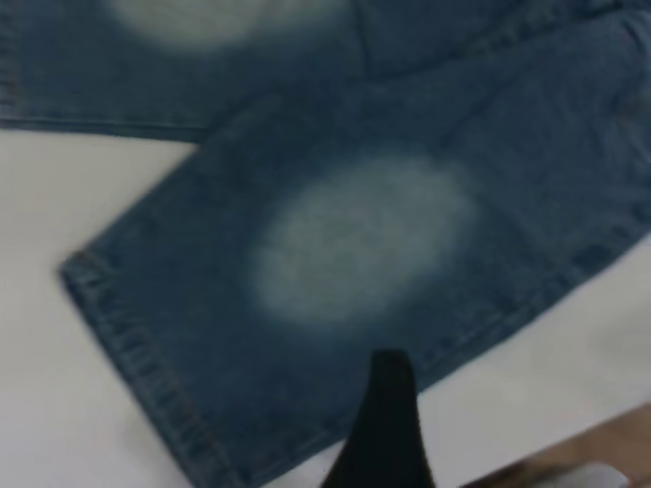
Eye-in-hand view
Quick one: depth of the surface at (x=295, y=240)?
A: 16.2 cm B: 37.0 cm C: 24.5 cm D: 10.7 cm
-> B
Hey, which is nearer the camera, the surface at (x=637, y=18) or the surface at (x=283, y=117)?
A: the surface at (x=283, y=117) B: the surface at (x=637, y=18)
-> A
Guess how far the surface at (x=522, y=275) is from the lens.
A: 27.4 cm B: 41.0 cm C: 18.3 cm D: 61.4 cm
-> B
Distance between the surface at (x=522, y=275) and the surface at (x=295, y=240) please
A: 7.0 cm B: 10.4 cm C: 22.7 cm D: 15.3 cm
-> D
From this vantage point, how far off is the surface at (x=288, y=363)?
A: 20.0 cm B: 64.5 cm C: 35.9 cm
-> C
